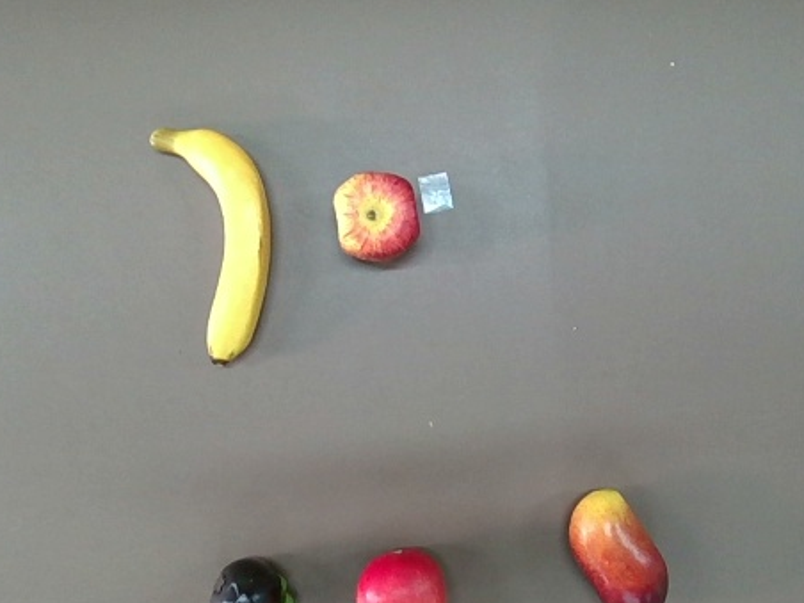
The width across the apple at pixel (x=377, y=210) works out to 6 cm.
